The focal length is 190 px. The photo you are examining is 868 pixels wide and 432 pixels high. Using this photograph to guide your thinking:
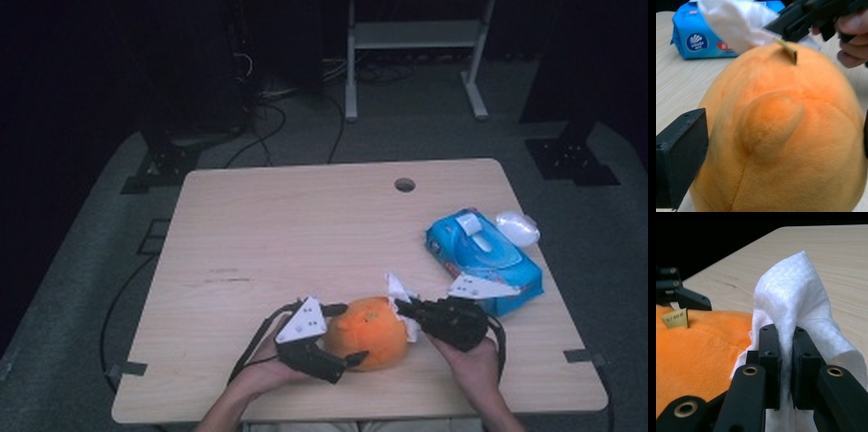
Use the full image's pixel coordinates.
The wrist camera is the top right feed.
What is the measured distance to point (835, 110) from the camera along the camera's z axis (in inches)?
3.17

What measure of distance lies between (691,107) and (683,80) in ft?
0.23

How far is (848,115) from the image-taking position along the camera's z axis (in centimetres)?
8.4

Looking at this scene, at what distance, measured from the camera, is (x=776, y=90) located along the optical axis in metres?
0.08

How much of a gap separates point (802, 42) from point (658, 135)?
128 mm

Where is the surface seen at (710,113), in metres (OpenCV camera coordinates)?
(-0.027, 0.004, 0.102)

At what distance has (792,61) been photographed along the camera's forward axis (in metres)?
0.09

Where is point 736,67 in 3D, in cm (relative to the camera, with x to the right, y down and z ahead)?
(-1.3, -2.0, 10.1)

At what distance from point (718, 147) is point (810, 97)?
0.151ft

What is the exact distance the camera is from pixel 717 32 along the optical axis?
0.15 metres

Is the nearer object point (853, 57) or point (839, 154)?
point (839, 154)

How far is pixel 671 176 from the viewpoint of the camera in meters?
0.06

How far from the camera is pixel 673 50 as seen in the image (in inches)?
14.41

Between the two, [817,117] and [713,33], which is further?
[713,33]

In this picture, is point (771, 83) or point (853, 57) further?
point (853, 57)

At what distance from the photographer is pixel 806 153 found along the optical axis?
0.239ft

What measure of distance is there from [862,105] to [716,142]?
20.9cm
